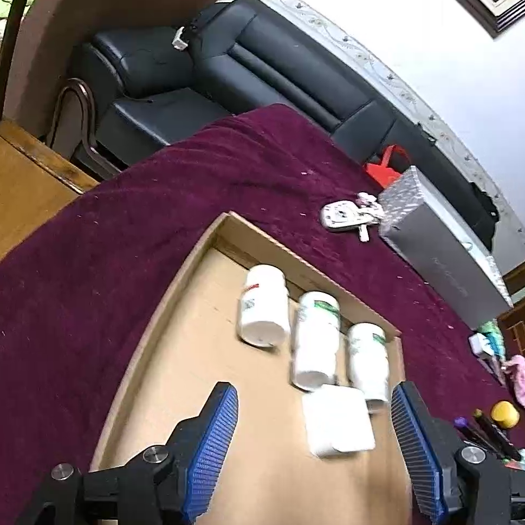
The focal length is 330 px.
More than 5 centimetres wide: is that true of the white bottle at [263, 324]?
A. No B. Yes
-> A
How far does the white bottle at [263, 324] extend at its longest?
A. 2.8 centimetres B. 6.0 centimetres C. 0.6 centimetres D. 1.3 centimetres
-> B
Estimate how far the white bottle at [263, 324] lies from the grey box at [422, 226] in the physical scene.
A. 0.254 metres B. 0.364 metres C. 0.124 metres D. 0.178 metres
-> B
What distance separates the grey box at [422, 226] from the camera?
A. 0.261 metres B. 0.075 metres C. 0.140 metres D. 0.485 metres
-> D
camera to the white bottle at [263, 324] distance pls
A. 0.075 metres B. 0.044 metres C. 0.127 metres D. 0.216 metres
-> D
